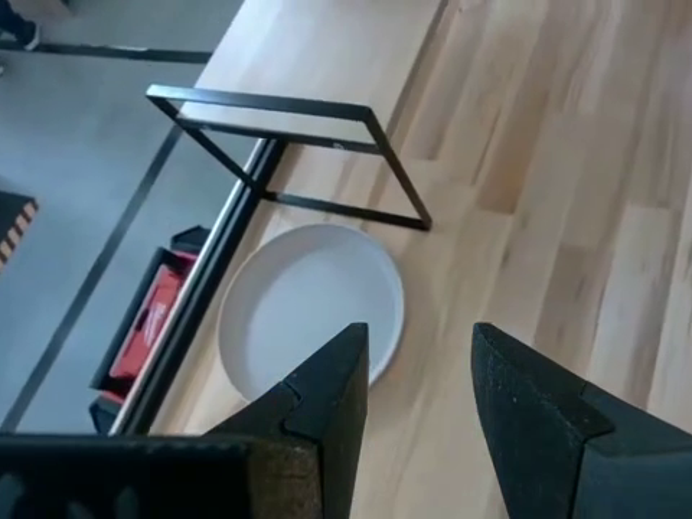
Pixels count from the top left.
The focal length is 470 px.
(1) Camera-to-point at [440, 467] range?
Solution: The camera is 0.36m from the point at [440, 467].
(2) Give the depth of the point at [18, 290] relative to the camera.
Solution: 2.05m from the camera.
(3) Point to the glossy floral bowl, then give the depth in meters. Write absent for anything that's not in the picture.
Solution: absent
